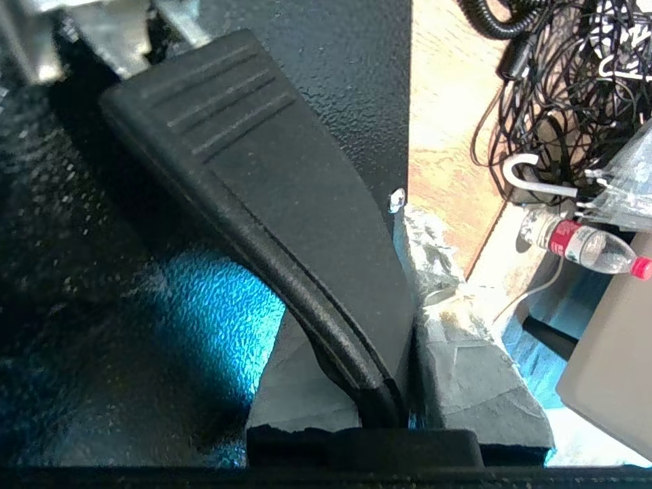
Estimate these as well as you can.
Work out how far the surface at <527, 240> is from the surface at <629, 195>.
23.2 cm.
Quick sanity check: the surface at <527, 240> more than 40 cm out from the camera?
Yes.
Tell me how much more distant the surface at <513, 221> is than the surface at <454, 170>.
12.6 cm.
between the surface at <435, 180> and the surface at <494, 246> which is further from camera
The surface at <494, 246>.
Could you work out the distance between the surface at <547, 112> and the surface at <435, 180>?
23.6 cm.
